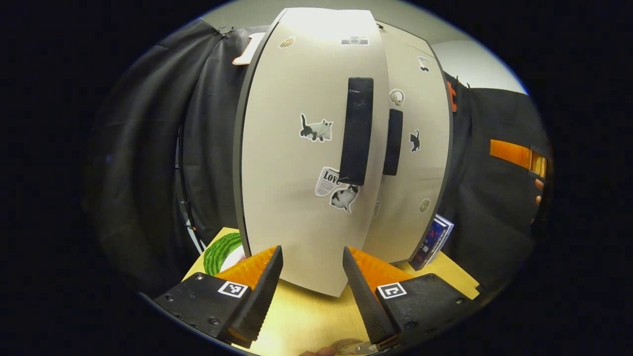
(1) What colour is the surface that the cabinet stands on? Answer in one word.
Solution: Yellow
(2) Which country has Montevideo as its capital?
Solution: Uruguay
(3) Report the depth value at the spot near column 221, row 249. Report lengths in centimeters.
Solution: 39.4
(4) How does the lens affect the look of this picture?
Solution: The wide fisheye lens bends straight edges and leaves the corners black.
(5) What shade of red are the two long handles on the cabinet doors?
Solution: The long handles are black, not red.
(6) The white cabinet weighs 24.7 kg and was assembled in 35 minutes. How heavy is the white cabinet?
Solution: 24.7 kg
